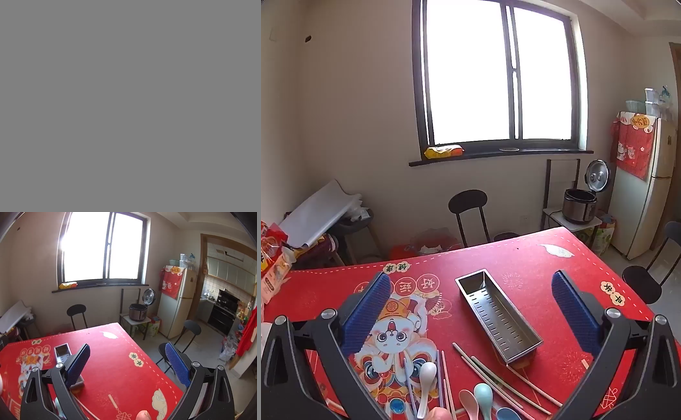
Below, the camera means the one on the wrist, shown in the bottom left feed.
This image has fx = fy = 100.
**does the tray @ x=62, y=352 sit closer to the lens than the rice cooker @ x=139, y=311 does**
Yes.

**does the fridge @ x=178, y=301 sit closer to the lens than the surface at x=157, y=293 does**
Yes.

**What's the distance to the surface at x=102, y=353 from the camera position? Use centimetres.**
Around 53.8cm.

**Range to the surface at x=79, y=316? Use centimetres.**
Around 135.0cm.

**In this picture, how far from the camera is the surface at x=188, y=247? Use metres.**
Around 1.355m.

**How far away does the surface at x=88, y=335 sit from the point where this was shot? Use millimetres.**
Around 663mm.

